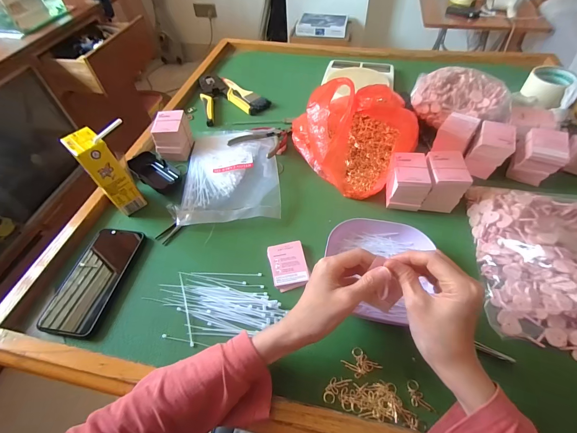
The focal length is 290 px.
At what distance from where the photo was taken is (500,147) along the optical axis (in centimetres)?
45.4

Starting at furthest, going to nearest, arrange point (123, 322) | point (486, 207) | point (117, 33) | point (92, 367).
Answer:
1. point (117, 33)
2. point (486, 207)
3. point (123, 322)
4. point (92, 367)

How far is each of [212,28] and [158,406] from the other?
7.656ft

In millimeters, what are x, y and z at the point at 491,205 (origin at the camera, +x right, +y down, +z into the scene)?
(287, -15, 413)

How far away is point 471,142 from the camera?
0.505 meters

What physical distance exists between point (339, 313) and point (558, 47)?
166.5 centimetres

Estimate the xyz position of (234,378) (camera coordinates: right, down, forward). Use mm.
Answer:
(-50, 151, 273)

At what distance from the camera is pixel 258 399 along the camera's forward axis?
0.286m

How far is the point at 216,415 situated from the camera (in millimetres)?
274

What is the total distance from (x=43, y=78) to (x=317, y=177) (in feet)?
3.637

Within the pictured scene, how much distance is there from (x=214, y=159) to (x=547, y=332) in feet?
1.714

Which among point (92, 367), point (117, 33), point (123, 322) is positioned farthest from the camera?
point (117, 33)

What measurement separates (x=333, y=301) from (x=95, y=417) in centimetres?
23.5

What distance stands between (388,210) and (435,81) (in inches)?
10.60

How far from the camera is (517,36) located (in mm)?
1571

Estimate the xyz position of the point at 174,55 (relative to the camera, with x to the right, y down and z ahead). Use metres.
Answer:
(-0.844, -1.196, 2.171)

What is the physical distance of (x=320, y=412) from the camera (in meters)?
0.289

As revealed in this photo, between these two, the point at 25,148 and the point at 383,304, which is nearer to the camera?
the point at 383,304

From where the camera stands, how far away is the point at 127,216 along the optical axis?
479 millimetres

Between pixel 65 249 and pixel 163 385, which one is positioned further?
pixel 65 249

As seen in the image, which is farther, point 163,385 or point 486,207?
point 486,207

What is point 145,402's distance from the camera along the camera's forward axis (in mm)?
261
